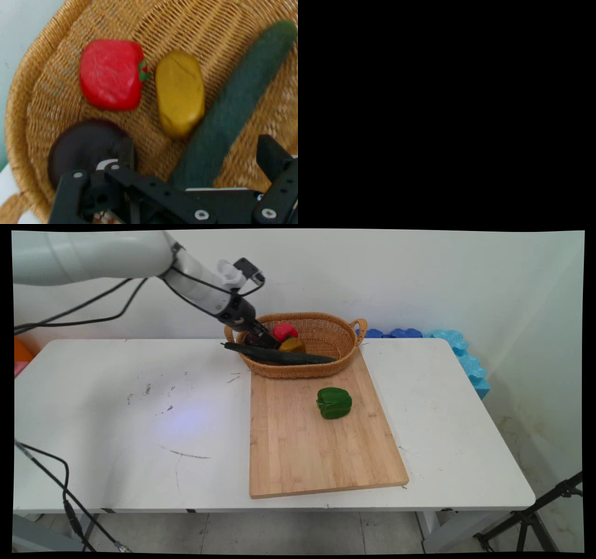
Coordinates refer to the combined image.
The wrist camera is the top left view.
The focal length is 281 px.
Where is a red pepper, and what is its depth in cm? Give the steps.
Pixel: (112, 75)
Opposite edges: (111, 110), (115, 39)
Size in the image = √((115 − 111)² + (110 − 39)²) = 71 px
True size ≈ 7.1 cm
Depth = focal length × true size ÷ size in the image = 281 × 7.1 ÷ 71 = 28.1 cm
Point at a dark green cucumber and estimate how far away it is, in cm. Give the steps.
Pixel: (233, 112)
Opposite edges: (218, 95), (252, 115)
Size in the image = √((252 − 218)² + (115 − 95)²) = 39 px
True size ≈ 3.9 cm
Depth = focal length × true size ÷ size in the image = 281 × 3.9 ÷ 39 = 28.1 cm
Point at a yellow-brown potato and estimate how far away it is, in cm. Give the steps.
Pixel: (179, 93)
Opposite edges: (176, 51), (184, 136)
Size in the image = √((184 − 176)² + (136 − 51)²) = 85 px
True size ≈ 8.8 cm
Depth = focal length × true size ÷ size in the image = 281 × 8.8 ÷ 85 = 29.1 cm
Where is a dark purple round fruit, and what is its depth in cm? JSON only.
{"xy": [84, 147], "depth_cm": 25.0}
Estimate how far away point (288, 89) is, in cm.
31.9
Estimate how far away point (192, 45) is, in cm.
34.7
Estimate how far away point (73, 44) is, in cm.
31.8
